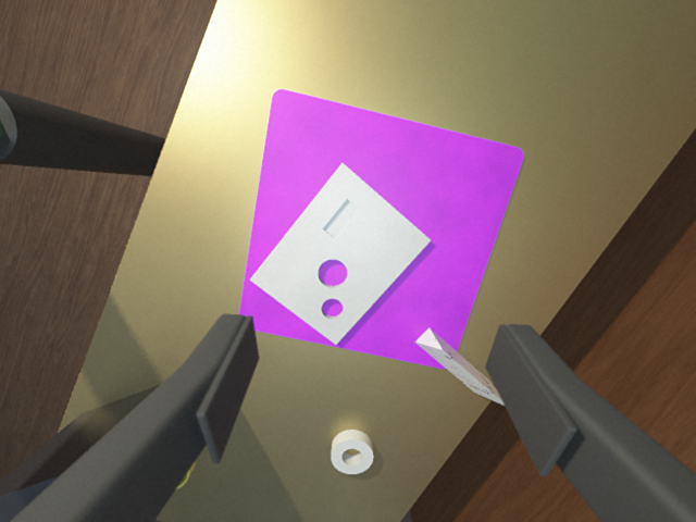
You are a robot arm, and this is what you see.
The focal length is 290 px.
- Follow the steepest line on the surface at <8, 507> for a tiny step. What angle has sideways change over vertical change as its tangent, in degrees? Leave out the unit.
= 90
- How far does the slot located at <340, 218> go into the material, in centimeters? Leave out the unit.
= 0.4
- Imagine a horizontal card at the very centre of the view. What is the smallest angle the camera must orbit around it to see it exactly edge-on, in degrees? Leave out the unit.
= 77
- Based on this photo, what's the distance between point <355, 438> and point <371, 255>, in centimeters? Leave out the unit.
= 28.7
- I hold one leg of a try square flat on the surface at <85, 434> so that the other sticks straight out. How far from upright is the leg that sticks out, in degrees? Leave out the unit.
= 90
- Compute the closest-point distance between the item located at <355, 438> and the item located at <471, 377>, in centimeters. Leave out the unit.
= 16.8
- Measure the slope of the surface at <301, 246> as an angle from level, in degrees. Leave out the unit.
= 0
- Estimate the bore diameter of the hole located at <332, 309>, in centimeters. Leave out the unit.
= 3.1
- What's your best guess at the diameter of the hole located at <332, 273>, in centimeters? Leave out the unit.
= 4.0
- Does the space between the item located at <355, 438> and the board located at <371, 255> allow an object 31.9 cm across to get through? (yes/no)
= No
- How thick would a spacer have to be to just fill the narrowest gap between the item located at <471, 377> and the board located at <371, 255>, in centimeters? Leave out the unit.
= 8.8
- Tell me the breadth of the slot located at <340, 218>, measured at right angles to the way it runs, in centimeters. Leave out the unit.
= 1.9
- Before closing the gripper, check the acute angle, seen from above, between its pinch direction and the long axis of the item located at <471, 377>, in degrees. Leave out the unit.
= 40
